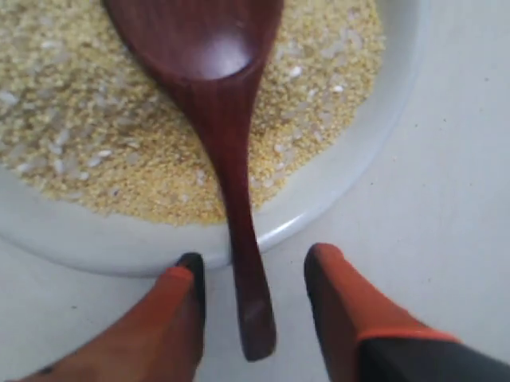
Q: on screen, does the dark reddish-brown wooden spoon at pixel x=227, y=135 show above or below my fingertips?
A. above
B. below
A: A
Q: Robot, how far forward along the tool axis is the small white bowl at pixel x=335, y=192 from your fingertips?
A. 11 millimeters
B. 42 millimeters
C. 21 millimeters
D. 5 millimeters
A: C
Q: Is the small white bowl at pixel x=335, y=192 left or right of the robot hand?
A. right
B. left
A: A
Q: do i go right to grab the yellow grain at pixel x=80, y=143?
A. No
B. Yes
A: A
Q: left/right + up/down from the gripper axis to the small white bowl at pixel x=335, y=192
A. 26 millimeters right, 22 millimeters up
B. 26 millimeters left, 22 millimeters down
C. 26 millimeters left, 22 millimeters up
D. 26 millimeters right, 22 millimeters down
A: A
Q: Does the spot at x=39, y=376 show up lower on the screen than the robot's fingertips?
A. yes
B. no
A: A
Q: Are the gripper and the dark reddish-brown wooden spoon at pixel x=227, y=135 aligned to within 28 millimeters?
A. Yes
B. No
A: B
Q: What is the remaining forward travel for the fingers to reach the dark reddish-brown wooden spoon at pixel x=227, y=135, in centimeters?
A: 0.6 centimeters.
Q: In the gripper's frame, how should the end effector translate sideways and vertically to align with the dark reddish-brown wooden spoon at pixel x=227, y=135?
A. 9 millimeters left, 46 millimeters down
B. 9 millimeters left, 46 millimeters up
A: B
